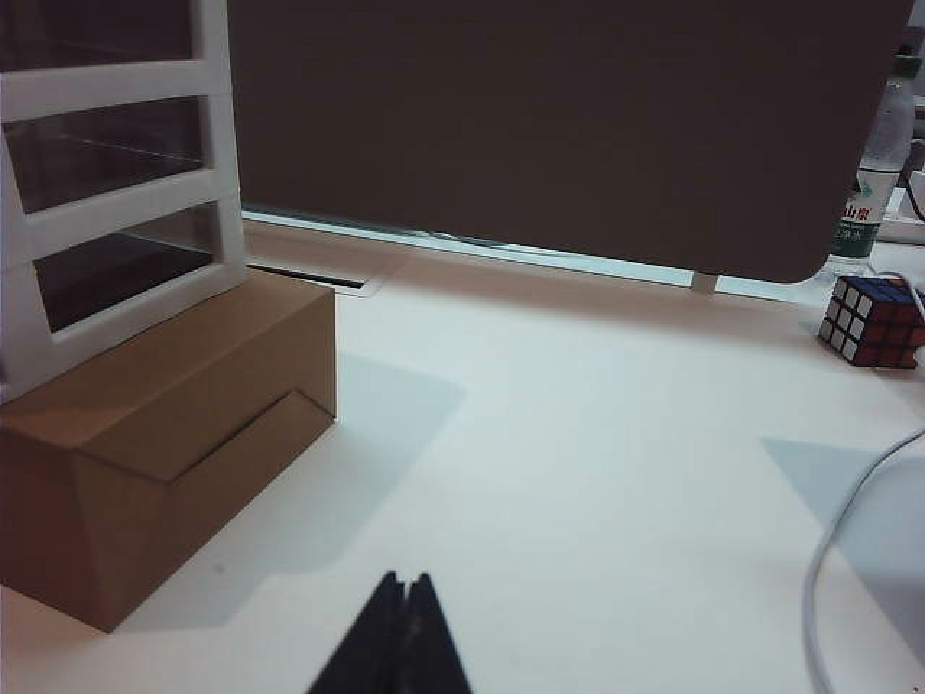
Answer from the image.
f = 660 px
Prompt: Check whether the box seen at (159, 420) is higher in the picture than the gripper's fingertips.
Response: yes

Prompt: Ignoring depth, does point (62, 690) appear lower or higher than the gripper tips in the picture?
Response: lower

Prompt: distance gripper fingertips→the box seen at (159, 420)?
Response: 8.2 in

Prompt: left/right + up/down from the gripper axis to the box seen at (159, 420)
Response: left: 4.8 in; down: 3.3 in

